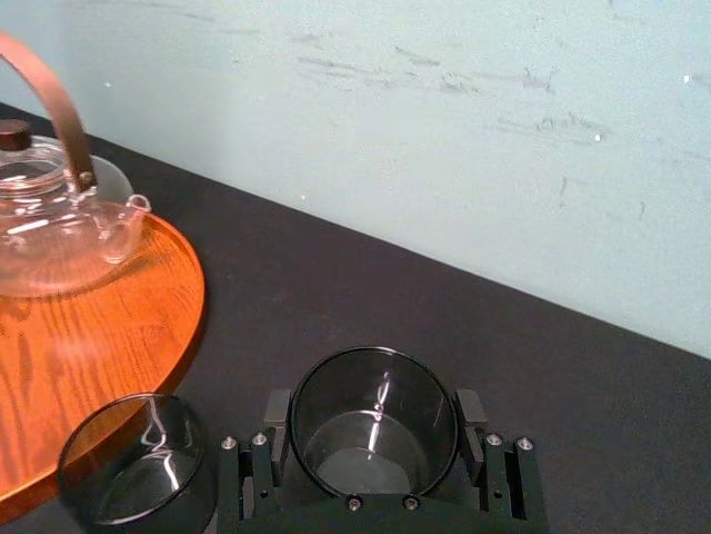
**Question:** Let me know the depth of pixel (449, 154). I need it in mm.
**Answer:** about 402 millimetres

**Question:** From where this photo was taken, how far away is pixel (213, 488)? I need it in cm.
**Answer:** about 23.2 centimetres

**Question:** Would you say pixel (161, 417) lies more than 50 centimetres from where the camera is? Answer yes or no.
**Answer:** no

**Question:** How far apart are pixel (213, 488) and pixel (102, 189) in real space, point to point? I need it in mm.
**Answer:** about 250 millimetres

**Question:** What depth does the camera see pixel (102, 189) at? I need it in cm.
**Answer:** about 34.8 centimetres

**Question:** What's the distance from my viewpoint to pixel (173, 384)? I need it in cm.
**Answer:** about 30.3 centimetres

